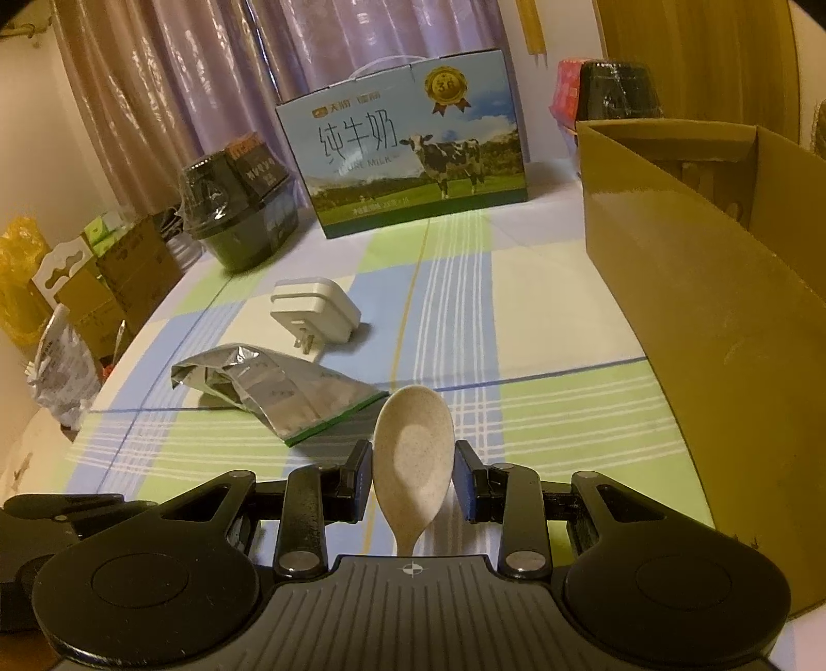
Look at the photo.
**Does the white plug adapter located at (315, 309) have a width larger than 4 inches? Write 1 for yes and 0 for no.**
0

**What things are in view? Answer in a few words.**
Spoon, gripper, silver packet, white plug adapter, milk box, wrapped bowls, cardboard boxes, curtain

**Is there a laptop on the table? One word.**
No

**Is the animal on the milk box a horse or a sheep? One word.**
Cow

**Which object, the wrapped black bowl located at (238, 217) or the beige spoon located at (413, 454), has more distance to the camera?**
the wrapped black bowl

